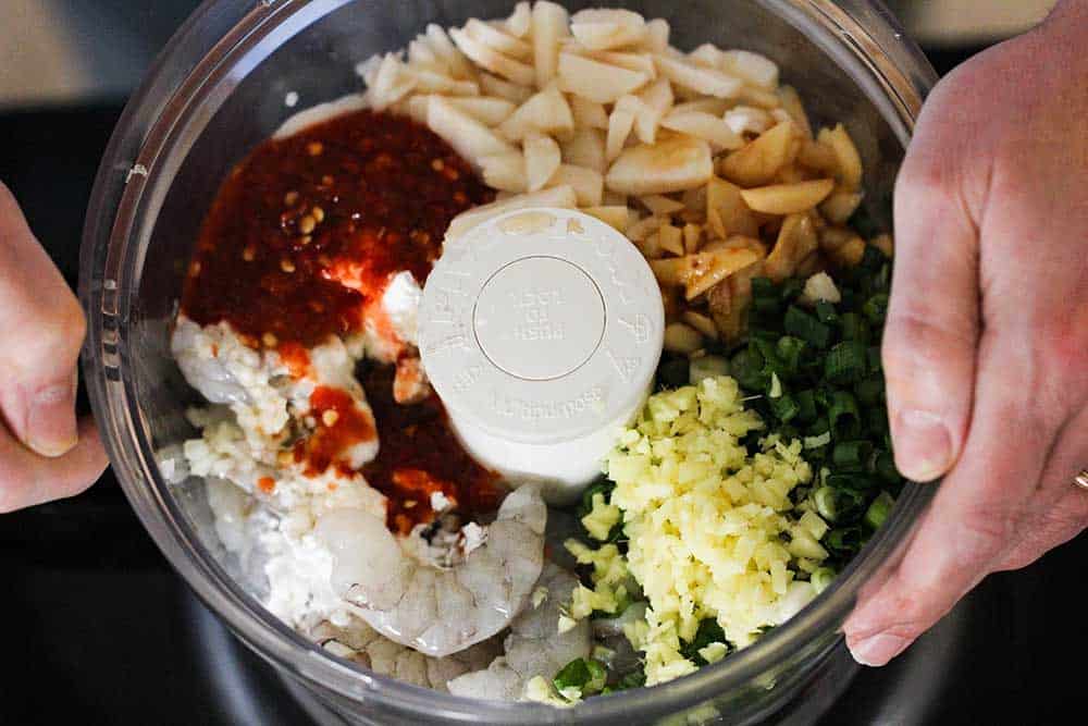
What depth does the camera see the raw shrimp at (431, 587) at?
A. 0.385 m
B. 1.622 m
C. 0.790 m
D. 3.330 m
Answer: A
